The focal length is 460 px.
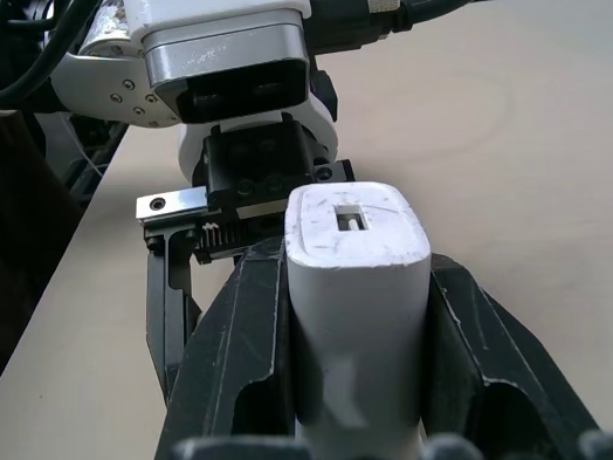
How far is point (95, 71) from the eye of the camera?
208 millimetres

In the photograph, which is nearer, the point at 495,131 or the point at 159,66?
the point at 159,66

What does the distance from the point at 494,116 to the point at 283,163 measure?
221 mm

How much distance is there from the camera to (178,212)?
14.8cm

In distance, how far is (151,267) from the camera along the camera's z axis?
147 millimetres

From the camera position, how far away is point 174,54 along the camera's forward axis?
106 mm

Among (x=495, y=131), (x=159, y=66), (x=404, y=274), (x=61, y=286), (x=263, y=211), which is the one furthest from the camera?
(x=495, y=131)

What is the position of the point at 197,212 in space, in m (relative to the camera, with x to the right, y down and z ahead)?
(-0.035, -0.006, 0.149)

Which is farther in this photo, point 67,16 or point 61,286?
point 61,286

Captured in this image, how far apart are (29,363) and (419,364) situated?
17.0 cm

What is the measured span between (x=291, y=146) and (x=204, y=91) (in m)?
0.047

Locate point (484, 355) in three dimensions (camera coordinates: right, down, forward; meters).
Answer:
(0.024, 0.017, 0.062)

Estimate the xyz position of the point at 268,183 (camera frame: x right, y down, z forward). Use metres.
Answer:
(-0.012, -0.015, 0.150)

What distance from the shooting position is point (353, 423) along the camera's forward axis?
76mm

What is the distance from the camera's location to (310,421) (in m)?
0.076

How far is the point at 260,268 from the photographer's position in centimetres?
7.8

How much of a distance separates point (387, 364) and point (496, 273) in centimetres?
14.0

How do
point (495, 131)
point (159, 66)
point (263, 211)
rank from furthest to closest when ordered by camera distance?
point (495, 131) → point (263, 211) → point (159, 66)

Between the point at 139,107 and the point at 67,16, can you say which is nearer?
the point at 67,16

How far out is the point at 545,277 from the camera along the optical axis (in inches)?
7.44

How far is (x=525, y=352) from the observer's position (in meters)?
0.063

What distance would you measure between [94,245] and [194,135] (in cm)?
11.8

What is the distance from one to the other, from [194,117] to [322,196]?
0.073 meters
